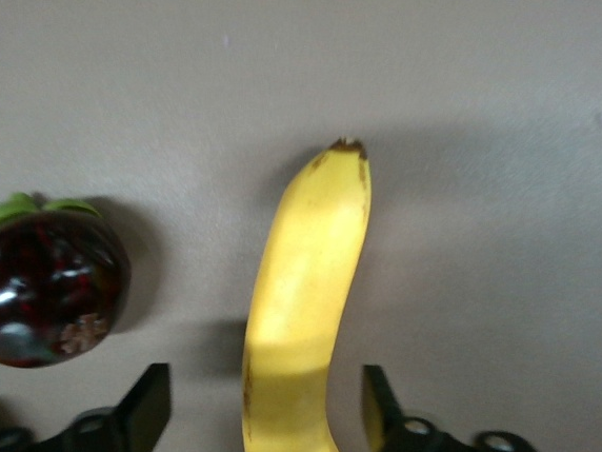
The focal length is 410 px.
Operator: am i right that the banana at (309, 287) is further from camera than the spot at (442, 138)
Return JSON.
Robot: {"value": false}
